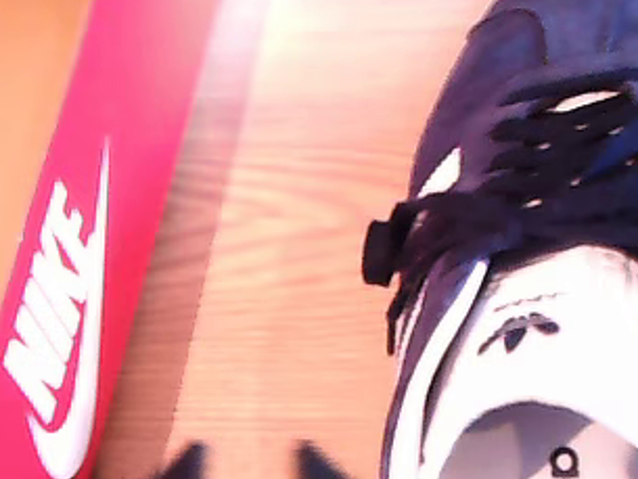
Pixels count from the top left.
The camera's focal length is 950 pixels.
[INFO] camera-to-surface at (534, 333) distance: 22.8 cm
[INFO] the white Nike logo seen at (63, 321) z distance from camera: 30.8 cm
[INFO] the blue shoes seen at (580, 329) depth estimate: 22.3 cm
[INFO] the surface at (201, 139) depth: 39.2 cm
